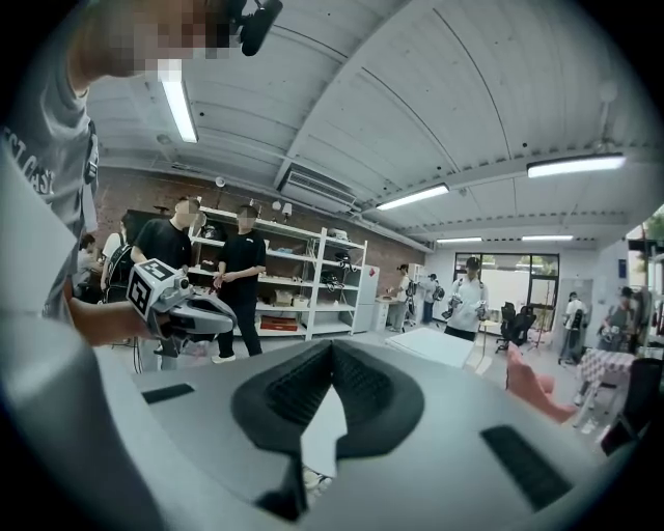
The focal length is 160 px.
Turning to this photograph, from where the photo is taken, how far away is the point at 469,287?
1.509 m

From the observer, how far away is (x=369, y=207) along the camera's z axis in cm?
315.6

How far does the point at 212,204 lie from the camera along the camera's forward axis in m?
2.228

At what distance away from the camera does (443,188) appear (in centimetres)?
158.9

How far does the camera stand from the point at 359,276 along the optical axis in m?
3.092

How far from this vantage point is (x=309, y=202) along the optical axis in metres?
2.934

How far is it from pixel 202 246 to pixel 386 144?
309.4cm

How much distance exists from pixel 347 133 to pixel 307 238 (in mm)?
1846

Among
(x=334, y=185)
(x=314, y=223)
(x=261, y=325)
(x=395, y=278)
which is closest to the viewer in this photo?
(x=261, y=325)

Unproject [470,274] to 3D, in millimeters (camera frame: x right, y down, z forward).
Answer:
(1671, 154, 1513)

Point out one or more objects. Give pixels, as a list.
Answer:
- pink armchair [529, 390]
- brick wall [156, 197]

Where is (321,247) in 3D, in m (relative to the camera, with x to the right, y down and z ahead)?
(-0.176, -0.239, 2.609)

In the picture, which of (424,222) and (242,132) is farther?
(424,222)

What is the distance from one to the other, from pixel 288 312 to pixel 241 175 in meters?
2.819

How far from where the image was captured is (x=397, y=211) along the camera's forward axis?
11.061ft

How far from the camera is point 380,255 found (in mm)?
4210

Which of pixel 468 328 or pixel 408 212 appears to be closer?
pixel 468 328

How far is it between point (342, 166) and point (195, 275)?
9.492 feet
